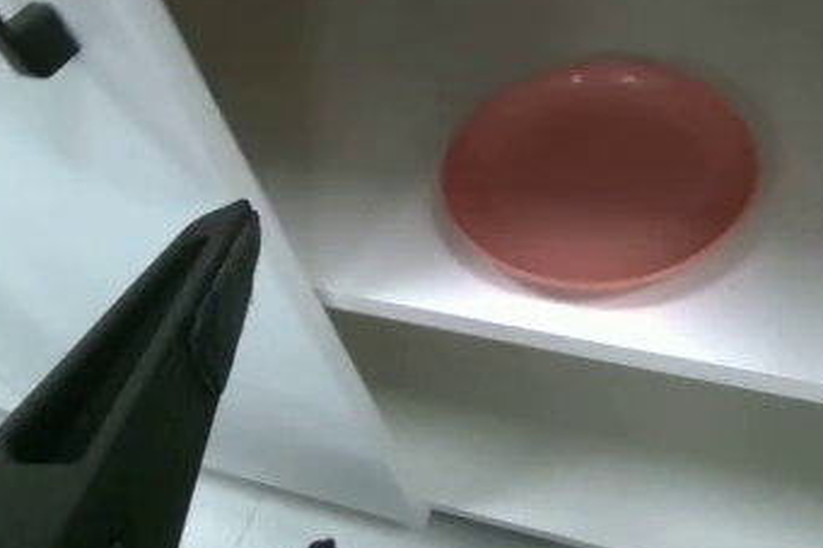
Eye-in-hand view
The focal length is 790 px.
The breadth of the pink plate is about 6.1 in.
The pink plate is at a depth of 16.2 in.
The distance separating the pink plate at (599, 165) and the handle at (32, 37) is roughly 10.1 in.
